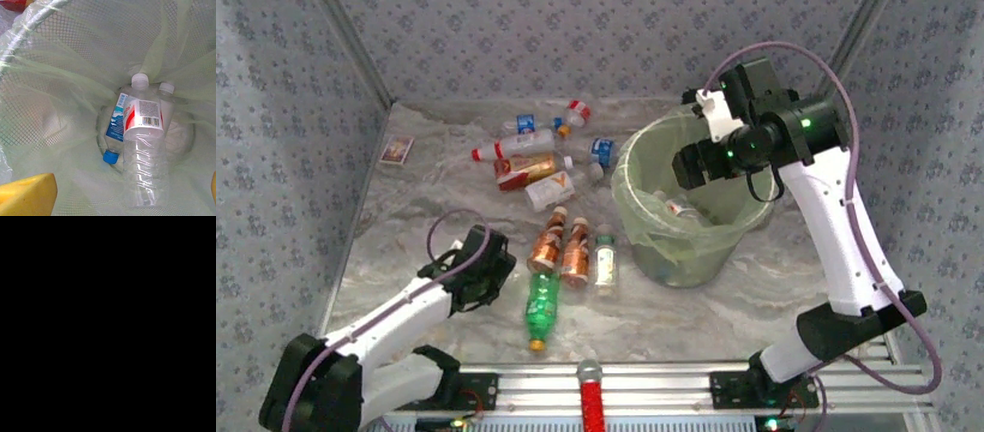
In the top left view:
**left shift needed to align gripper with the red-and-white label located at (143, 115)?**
no

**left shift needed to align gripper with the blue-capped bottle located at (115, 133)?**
yes

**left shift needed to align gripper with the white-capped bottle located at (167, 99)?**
no

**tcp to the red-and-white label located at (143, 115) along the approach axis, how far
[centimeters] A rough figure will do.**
18 centimeters

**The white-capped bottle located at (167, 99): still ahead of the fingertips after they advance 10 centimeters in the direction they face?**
yes

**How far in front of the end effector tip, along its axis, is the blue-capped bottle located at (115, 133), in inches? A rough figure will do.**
9 inches

